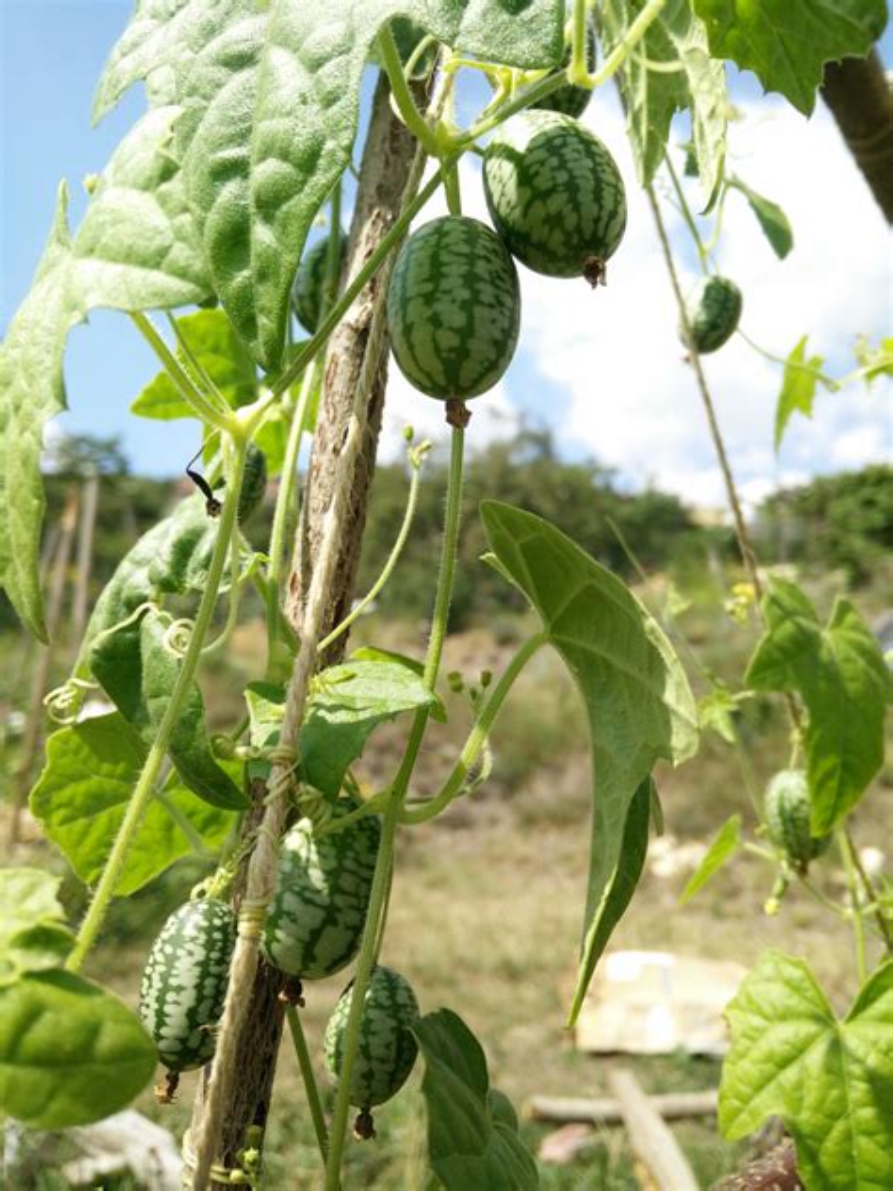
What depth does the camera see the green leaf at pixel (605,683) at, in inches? About 11.6 in.
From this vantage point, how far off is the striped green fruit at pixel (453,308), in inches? About 10.7 in.
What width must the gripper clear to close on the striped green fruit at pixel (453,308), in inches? About 0.8 in.
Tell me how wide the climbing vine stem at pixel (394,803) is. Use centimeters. About 0.2 cm.
